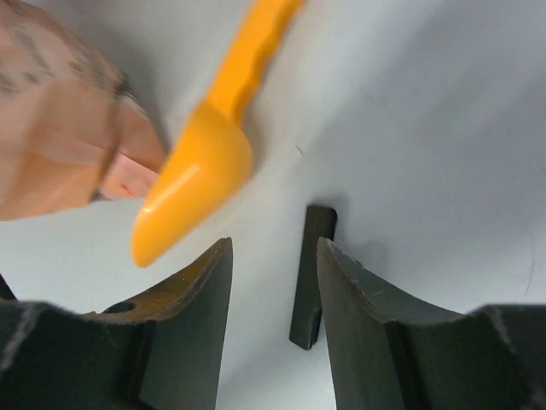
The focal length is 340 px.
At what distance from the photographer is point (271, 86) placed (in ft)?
0.762

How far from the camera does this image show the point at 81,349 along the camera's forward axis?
0.042m

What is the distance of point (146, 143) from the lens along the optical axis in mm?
248

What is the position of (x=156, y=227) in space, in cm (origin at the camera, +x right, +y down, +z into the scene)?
(-7.5, 1.3, 20.9)

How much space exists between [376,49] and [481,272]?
0.148 metres

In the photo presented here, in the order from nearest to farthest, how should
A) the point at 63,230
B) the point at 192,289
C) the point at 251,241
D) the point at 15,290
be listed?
the point at 192,289, the point at 251,241, the point at 63,230, the point at 15,290

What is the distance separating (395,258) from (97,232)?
0.261 meters

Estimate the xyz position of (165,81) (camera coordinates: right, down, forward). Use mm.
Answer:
(-89, -101, 265)

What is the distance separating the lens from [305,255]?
0.227 meters

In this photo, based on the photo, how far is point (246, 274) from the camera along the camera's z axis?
0.828 feet

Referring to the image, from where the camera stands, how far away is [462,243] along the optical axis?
197 millimetres

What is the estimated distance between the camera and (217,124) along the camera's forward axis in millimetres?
203

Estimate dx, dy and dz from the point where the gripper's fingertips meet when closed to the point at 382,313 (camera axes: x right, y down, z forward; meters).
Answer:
(0.023, 0.005, -0.080)

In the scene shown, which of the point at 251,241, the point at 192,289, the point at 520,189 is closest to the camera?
the point at 192,289

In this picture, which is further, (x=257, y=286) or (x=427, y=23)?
(x=257, y=286)

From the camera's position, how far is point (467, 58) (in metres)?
0.188

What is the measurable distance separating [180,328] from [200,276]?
2.9 cm

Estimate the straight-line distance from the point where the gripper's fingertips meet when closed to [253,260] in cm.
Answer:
10.3

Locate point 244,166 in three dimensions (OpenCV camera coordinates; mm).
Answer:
(-20, -25, 209)

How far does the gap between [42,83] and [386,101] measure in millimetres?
204

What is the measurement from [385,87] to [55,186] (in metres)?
0.221

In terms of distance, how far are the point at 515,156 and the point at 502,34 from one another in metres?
0.067

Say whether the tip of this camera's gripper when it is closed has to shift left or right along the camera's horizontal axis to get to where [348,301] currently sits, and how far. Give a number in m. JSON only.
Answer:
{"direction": "right", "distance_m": 0.020}

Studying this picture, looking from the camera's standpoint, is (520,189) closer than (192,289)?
No

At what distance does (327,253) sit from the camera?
0.403 feet

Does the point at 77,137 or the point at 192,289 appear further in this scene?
the point at 77,137

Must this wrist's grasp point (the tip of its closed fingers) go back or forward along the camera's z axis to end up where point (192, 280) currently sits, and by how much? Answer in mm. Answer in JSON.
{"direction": "back", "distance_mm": 54}
